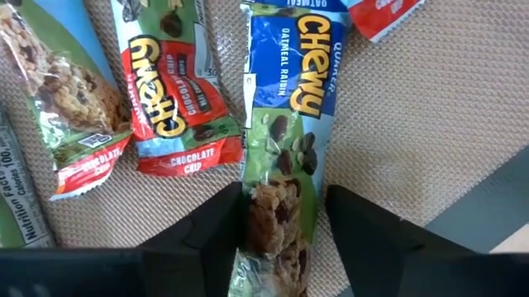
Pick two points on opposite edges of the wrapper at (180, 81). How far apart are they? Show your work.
Physical size ≈ 3.2 cm
Edge pixels: (129, 90), (216, 76)
Apparent size = √((216 - 129)² + (90 - 76)²) = 88 px
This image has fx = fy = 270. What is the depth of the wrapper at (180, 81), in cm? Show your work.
Depth = focal length × physical size / apparent size = 270 × 3.2 / 88 = 9.8 cm
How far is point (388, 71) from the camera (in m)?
0.109
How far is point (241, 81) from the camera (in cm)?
11.2
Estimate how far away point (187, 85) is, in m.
0.098
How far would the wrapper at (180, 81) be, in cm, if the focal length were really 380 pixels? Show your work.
Depth = focal length × physical size / apparent size = 380 × 3.2 / 88 = 13.8 cm
